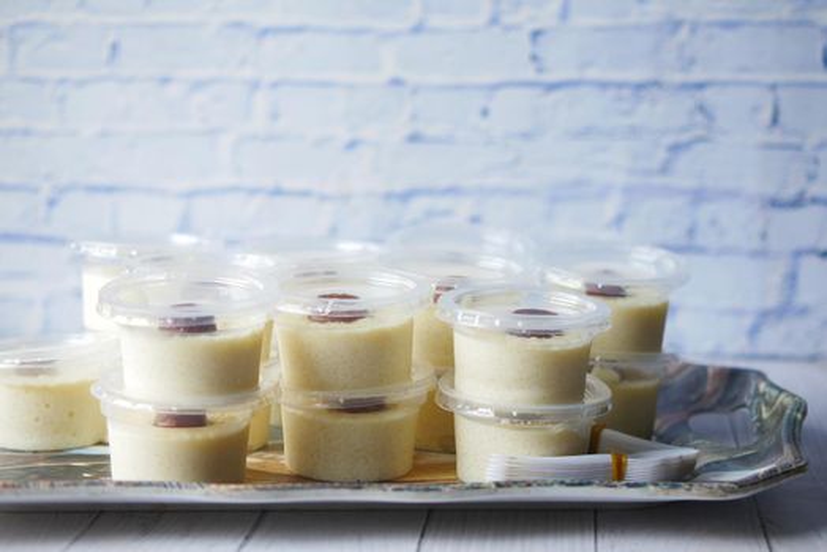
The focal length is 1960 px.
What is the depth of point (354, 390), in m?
0.805
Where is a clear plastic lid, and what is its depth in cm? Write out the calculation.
Location: (185, 406)
Opposite edges: (95, 396), (276, 393)
Apparent span = sqrt((276 - 95)^2 + (396 - 393)^2) = 181 px
Actual span ≈ 7.3 cm
Depth = focal length * actual span / apparent span = 1960 * 7.3 / 181 = 79.0 cm
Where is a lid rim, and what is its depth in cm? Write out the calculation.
Location: (524, 412)
Opposite edges: (437, 402), (609, 406)
Apparent span = sqrt((609 - 437)^2 + (406 - 402)^2) = 172 px
Actual span ≈ 7.1 cm
Depth = focal length * actual span / apparent span = 1960 * 7.1 / 172 = 80.9 cm
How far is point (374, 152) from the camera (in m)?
1.128
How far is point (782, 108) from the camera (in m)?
1.097
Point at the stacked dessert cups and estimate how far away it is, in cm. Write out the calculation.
Location: (349, 371)
Opposite edges: (346, 265), (352, 480)
Apparent span = sqrt((352 - 346)^2 + (480 - 265)^2) = 215 px
Actual span ≈ 8.9 cm
Depth = focal length * actual span / apparent span = 1960 * 8.9 / 215 = 81.1 cm
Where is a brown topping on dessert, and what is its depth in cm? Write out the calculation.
Location: (340, 313)
Opposite edges: (308, 316), (366, 311)
Apparent span = sqrt((366 - 308)^2 + (316 - 311)^2) = 58 px
Actual span ≈ 2.4 cm
Depth = focal length * actual span / apparent span = 1960 * 2.4 / 58 = 81.1 cm
